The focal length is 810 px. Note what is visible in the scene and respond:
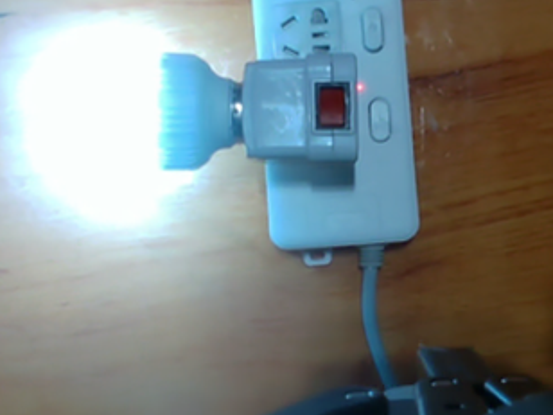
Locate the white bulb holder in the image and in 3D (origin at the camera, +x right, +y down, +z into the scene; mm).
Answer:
(307, 110), at (12, -38, 314)

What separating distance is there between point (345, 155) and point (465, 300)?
0.129 metres

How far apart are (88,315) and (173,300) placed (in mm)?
42

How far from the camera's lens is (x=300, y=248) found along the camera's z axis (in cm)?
37.8

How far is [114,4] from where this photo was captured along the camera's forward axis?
411mm

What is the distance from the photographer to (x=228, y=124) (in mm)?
330

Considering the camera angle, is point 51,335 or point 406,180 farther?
point 51,335

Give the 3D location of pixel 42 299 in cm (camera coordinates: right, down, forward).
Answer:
(-11.6, 4.5, 41.2)

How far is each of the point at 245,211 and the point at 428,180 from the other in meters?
0.093

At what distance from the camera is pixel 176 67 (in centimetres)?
32.5

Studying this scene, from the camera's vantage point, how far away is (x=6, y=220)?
413mm

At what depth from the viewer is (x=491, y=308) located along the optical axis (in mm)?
403

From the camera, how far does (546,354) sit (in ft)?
1.317

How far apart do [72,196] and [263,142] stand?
0.444 feet

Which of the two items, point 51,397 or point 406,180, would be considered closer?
point 406,180

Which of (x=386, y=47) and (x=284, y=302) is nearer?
(x=386, y=47)

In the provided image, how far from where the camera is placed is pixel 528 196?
40.2 centimetres

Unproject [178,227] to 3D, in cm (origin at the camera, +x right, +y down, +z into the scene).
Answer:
(-4.9, 1.0, 40.9)
